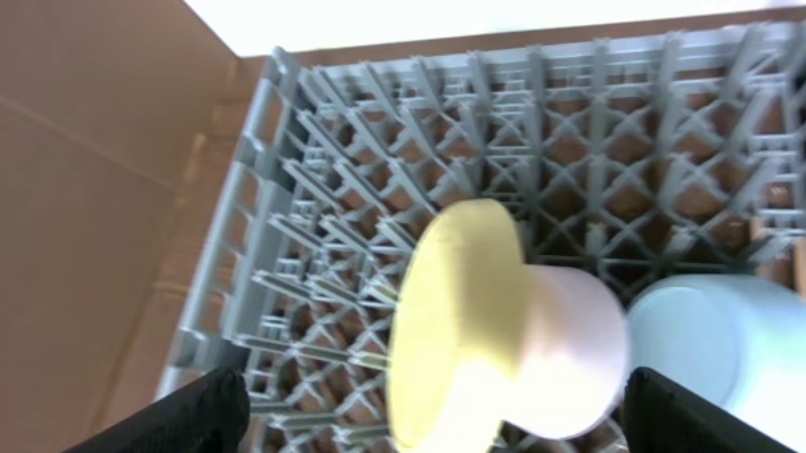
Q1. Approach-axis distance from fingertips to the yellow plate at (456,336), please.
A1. 11.1 centimetres

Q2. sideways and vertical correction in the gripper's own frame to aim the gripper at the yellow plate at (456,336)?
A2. 1.5 centimetres right and 7.4 centimetres down

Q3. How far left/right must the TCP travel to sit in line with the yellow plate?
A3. 1.5 centimetres right

